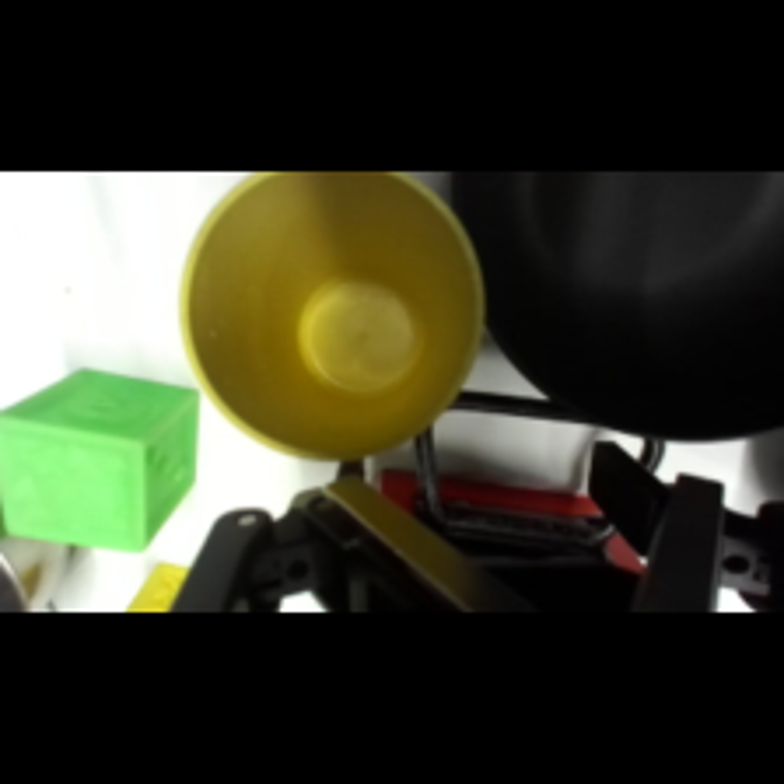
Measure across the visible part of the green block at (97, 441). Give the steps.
Real span ≈ 7.4 cm
Endpoints: (87, 543), (105, 376)
Apparent span = √((105 - 87)² + (543 - 376)²) = 168 px
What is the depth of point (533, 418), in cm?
20.1
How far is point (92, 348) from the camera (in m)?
0.202
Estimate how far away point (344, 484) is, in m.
0.108
